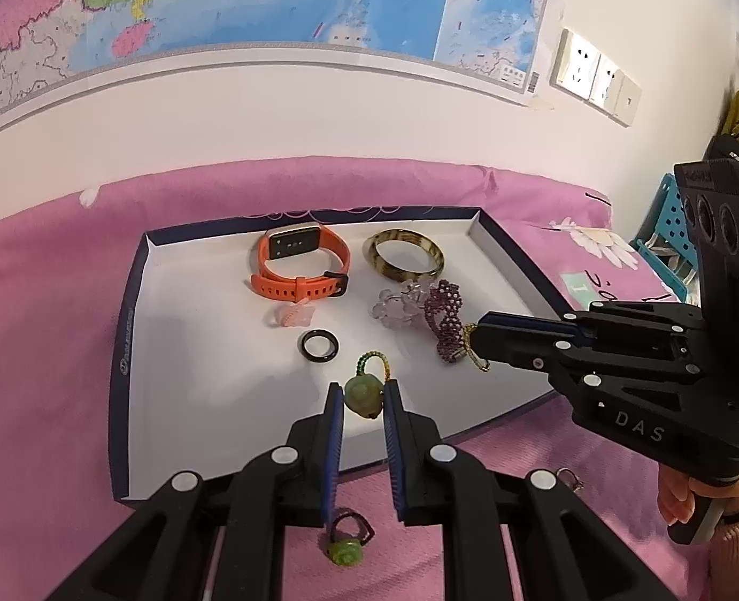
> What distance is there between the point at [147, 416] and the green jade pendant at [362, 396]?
Taking depth into account, the point at [147, 416] and the green jade pendant at [362, 396] are 11.6 cm apart.
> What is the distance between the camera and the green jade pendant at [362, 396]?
In this image, the depth of the green jade pendant at [362, 396] is roughly 12.4 cm.
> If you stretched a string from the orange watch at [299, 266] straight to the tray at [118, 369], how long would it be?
Taking depth into account, the orange watch at [299, 266] and the tray at [118, 369] are 14.6 cm apart.
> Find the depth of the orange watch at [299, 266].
In this image, the depth of the orange watch at [299, 266] is roughly 23.8 cm.
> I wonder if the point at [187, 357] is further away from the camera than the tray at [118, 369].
yes
